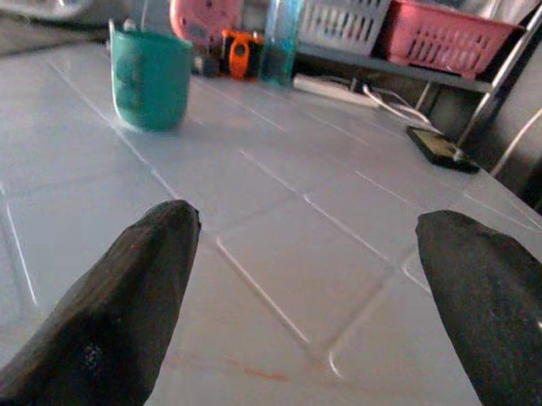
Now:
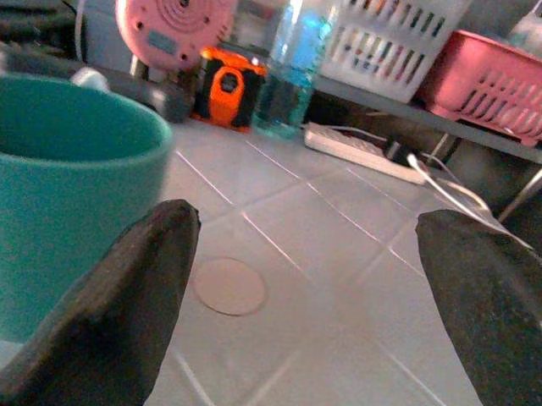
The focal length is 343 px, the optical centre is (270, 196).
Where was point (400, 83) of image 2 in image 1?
[361, 41]
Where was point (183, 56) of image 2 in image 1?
[211, 37]
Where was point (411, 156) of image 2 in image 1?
[364, 87]
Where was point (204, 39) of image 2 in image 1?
[223, 25]
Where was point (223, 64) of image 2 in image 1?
[235, 39]
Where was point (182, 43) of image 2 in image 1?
[210, 30]
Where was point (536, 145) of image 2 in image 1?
[475, 78]
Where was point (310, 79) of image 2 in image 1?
[292, 44]
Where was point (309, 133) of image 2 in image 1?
[297, 79]
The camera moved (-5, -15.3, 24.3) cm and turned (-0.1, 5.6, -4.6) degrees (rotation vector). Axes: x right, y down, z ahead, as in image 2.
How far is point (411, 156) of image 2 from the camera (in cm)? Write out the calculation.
Same point in image 1: (364, 87)
Lens distortion: small
Without the rotation = (364, 87) rotated by (0.1, -5.6, 4.6) degrees = (337, 95)
Shift in x = 337 - 411 = -74 px
Pixels from centre = 337 - 270 = 67 px
Depth = (focal length * move right - pixels from centre * move ahead) / shift = (343 * (-5) - 67 * 24.3) / (-74) = (-1715 - 1628.1) / (-74) = -3343.1 / (-74) = 45.2 cm
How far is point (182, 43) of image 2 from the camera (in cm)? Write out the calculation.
Same point in image 1: (210, 30)
Lens distortion: small
Without the rotation = (210, 30) rotated by (0.1, -5.6, 4.6) degrees = (189, 20)
Shift in y = 20 - 43 = -23 px
Pixels from centre = 20 - 196 = -176 px
Depth = (focal length * move down - pixels from centre * move ahead) / shift = (343 * (-15.3) - (-176) * 24.3) / (-23) = (-5247.9 - (-4276.8)) / (-23) = -971.1 / (-23) = 42.2 cm
